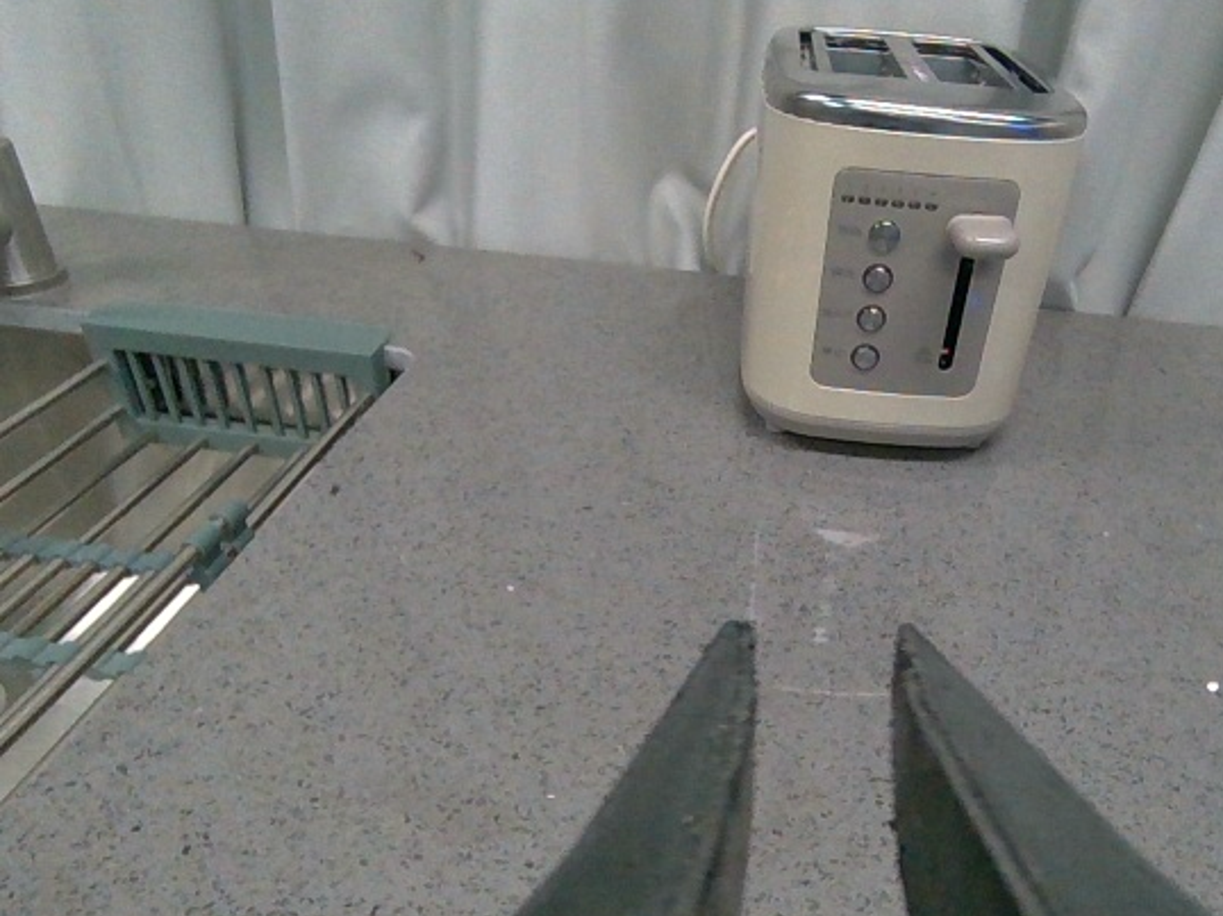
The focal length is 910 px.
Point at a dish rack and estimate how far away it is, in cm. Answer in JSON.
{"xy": [164, 448], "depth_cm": 62.4}
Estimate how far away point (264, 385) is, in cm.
60.5
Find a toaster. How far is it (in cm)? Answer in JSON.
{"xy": [917, 153], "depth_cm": 40.2}
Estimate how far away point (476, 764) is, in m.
0.314
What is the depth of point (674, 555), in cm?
41.8
